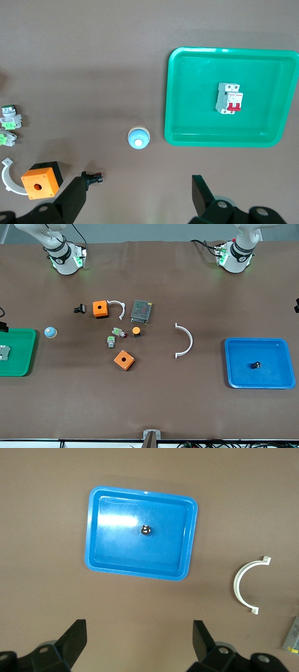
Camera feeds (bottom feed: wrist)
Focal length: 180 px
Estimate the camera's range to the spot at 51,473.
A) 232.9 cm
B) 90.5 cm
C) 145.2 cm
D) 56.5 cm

D

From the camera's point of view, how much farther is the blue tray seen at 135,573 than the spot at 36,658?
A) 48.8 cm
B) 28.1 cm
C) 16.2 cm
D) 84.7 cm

A

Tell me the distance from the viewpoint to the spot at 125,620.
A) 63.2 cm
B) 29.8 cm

A

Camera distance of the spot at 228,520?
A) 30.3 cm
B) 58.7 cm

B

